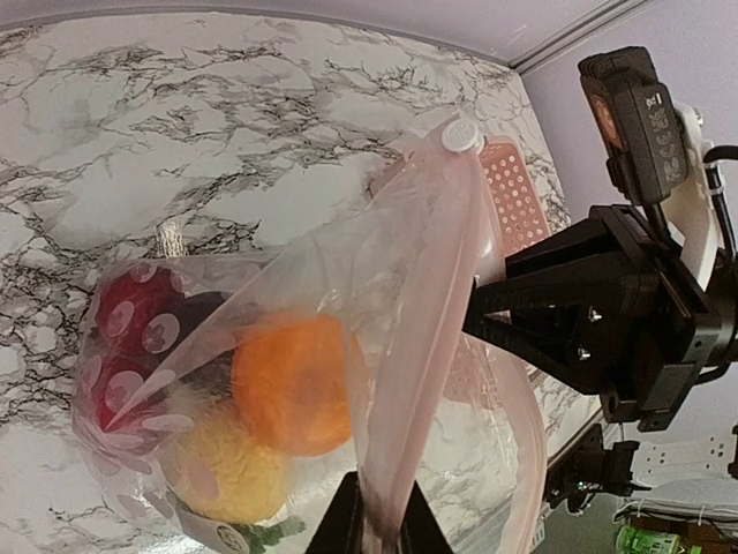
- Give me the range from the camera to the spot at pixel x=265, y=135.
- The picture puts the spot at pixel x=265, y=135 at a depth of 37.6cm.
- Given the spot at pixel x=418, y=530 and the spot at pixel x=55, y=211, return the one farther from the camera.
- Comparing the spot at pixel x=418, y=530 with the spot at pixel x=55, y=211, the object at greater depth is the spot at pixel x=55, y=211.
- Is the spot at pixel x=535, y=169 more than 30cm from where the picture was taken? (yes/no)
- yes
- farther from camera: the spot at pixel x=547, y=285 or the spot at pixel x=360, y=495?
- Between the spot at pixel x=547, y=285 and the spot at pixel x=360, y=495, the greater distance from the camera belongs to the spot at pixel x=547, y=285.
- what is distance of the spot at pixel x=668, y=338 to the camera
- In this image, the depth of the spot at pixel x=668, y=338 is roughly 11.9cm.
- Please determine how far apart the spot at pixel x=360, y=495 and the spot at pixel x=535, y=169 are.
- The 3D distance between the spot at pixel x=360, y=495 and the spot at pixel x=535, y=169 comes to 68.8cm.
